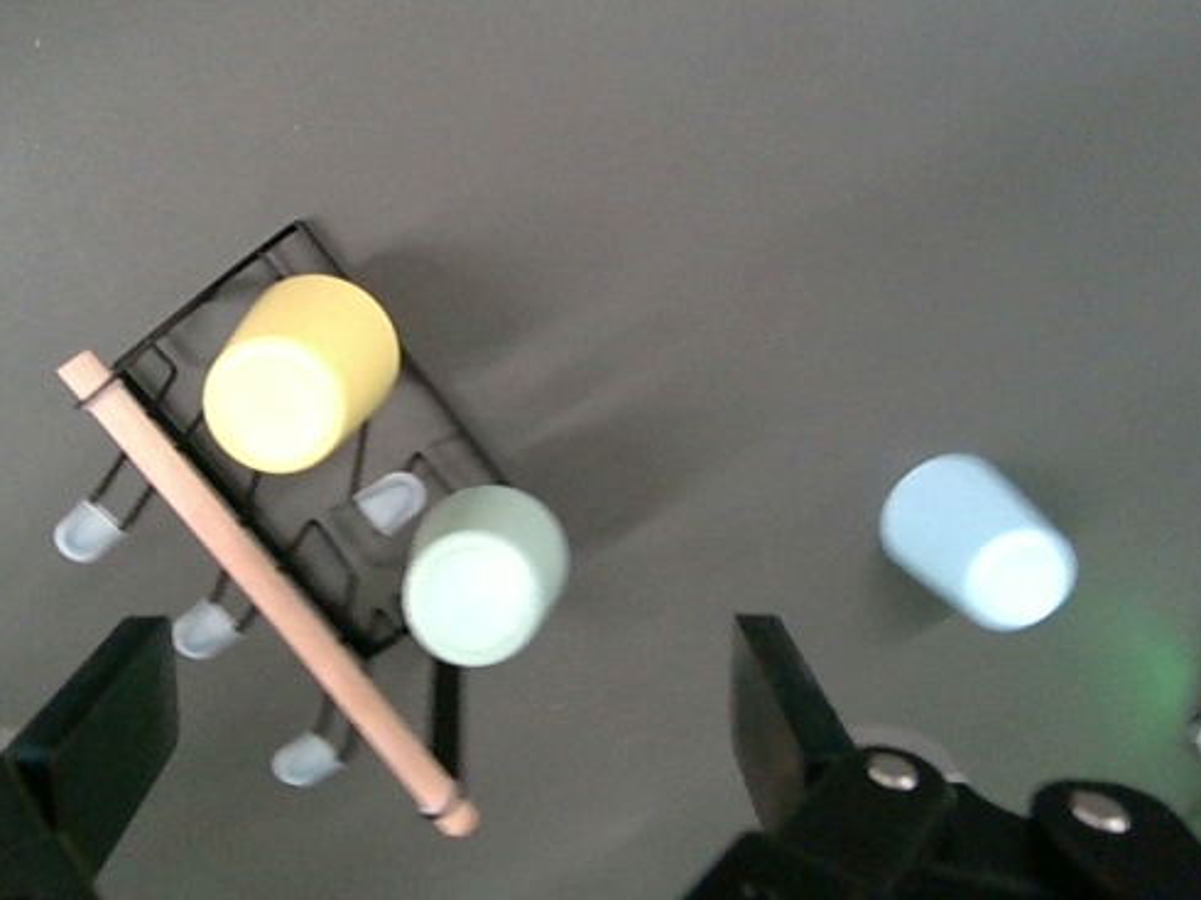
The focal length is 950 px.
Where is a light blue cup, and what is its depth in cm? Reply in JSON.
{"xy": [979, 545], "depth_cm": 48.8}
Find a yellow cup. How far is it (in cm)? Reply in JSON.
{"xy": [300, 371], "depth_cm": 36.8}
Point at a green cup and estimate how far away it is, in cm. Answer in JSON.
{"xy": [484, 572], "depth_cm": 38.8}
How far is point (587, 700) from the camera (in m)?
0.583
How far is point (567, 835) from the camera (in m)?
0.603
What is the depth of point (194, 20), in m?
0.483
